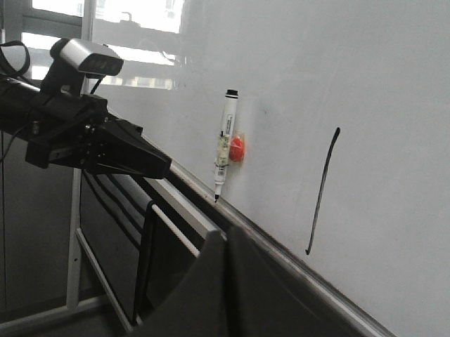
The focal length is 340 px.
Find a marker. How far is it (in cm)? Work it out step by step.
Location: (228, 116)
Opposite edges: (215, 202), (232, 90)
Apparent span = sqrt((232 - 215)**2 + (202 - 90)**2) = 113 px
Physical span ~ 14.0 cm
Depth = focal length * physical span / apparent span = 340 * 14.0 / 113 = 42.1 cm
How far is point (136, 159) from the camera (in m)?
0.332
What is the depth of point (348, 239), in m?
0.307
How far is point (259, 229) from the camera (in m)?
0.400
